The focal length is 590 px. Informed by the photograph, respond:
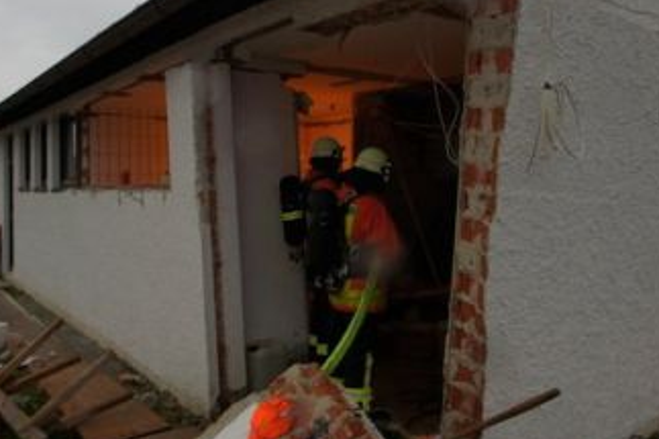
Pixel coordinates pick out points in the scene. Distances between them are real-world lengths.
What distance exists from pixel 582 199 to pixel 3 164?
11.9 metres

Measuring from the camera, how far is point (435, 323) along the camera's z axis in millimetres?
5754

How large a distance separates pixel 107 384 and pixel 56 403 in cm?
85

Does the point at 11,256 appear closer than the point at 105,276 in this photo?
No

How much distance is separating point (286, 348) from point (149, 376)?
146 centimetres

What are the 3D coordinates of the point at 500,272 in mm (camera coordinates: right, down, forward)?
(788, 237, 2673)

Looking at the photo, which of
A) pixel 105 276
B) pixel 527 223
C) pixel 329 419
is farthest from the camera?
pixel 105 276

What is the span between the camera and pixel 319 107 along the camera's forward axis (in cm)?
678

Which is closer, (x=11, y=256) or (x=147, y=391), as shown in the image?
(x=147, y=391)

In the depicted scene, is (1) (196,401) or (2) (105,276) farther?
(2) (105,276)

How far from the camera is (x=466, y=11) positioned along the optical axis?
2.75 m

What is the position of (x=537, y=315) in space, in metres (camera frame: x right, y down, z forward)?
(1.03, 0.47, 2.89)

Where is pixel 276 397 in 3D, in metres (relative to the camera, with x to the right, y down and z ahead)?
(-0.21, 0.72, 2.48)

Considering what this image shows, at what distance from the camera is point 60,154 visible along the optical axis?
26.1 ft

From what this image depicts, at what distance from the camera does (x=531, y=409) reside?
2.75 metres

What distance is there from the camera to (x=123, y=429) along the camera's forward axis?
418 centimetres

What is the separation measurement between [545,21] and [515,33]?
0.31 meters

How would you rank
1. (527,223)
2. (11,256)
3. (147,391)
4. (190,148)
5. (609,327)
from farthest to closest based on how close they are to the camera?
(11,256)
(147,391)
(190,148)
(609,327)
(527,223)

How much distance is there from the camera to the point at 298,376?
2.56 meters

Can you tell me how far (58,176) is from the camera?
7990 millimetres

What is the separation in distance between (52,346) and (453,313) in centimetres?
532

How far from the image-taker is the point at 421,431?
3.91 meters

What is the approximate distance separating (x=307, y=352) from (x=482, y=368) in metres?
2.38
